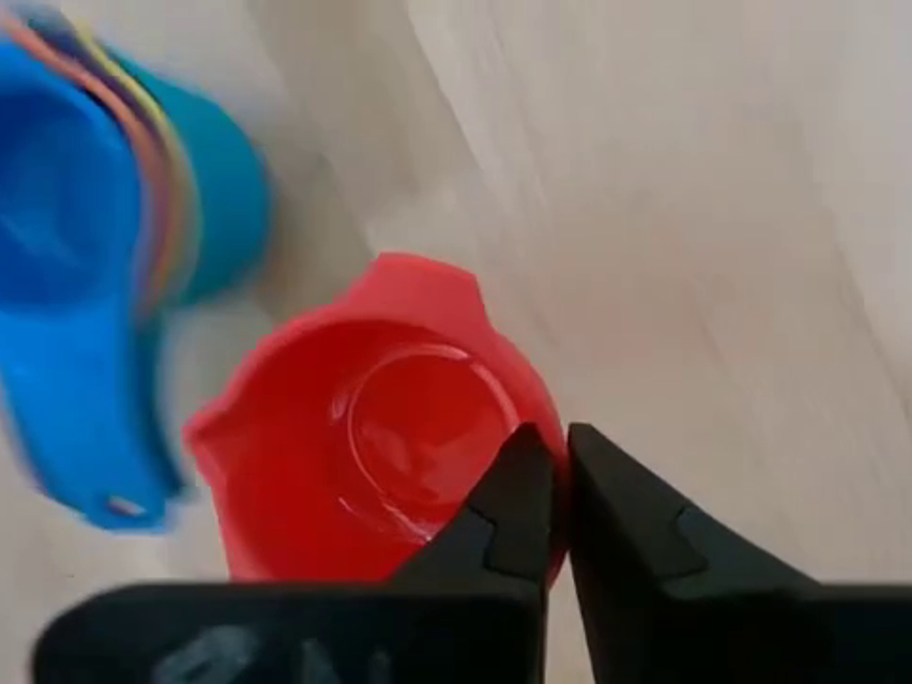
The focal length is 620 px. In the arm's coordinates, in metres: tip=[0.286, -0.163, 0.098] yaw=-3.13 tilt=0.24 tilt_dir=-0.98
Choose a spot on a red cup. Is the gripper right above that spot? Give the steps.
Red cup: pixel (377, 447)
Where the gripper would land: (566, 352)
Error right in the picture ≈ -0.036 m
Error up in the picture ≈ -0.006 m
Picture right, in the arm's axes = (cos(yaw), sin(yaw)) = (cos(-3.13), sin(-3.13)) = (-1.000, -0.012)
Picture up, in the arm's axes = (-sin(yaw), cos(yaw)) = (0.012, -1.000)
Move = error right × picture right + error up × picture up = -0.036 × (-1.000, -0.012) + (-0.006) × (0.012, -1.000) = (0.036, 0.006) m
New position = tip + move = (0.286, -0.163) + (0.036, 0.006) = (0.322, -0.157) m
Distance to move = √(0.036² + 0.006²) = 0.036 m
Lined up (within 0.02 m)? 0.036 ≥ 0.02, so no
